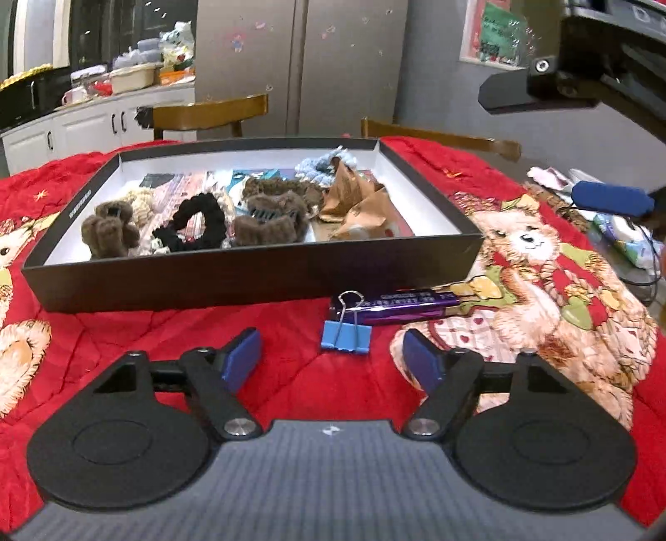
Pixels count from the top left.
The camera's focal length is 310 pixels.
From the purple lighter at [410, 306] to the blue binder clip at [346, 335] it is 1.7 inches.
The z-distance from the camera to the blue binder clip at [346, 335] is 6.6 inches.
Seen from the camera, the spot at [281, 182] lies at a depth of 11.1 inches.
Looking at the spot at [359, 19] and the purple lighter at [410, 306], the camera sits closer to the purple lighter at [410, 306].
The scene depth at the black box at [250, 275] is 6.7 inches.
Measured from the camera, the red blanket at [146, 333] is 6.2 inches away.
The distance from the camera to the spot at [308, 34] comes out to 41.2 inches.
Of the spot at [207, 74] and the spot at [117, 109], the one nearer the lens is the spot at [207, 74].
